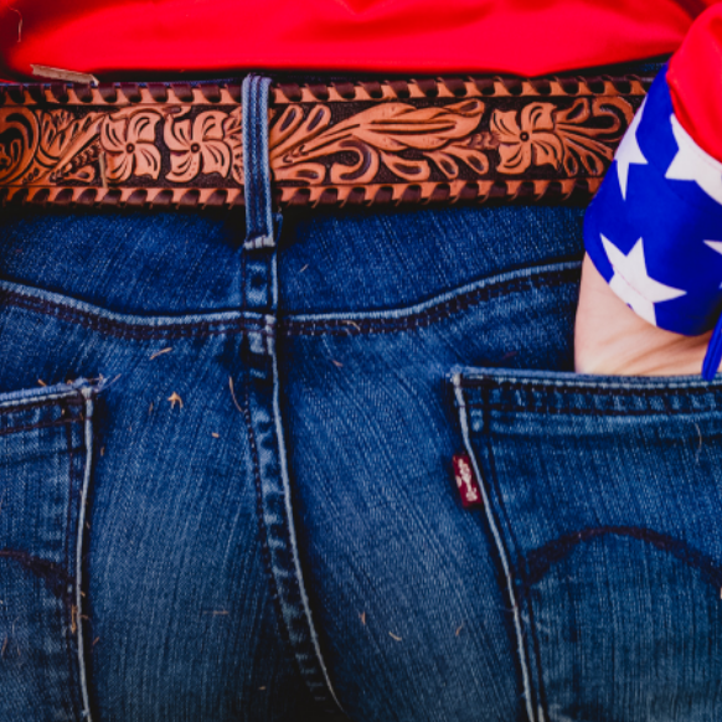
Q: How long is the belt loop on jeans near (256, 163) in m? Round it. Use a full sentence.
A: The physical length of the belt loop on jeans near (256, 163) comes to roughly 0.06 meters.
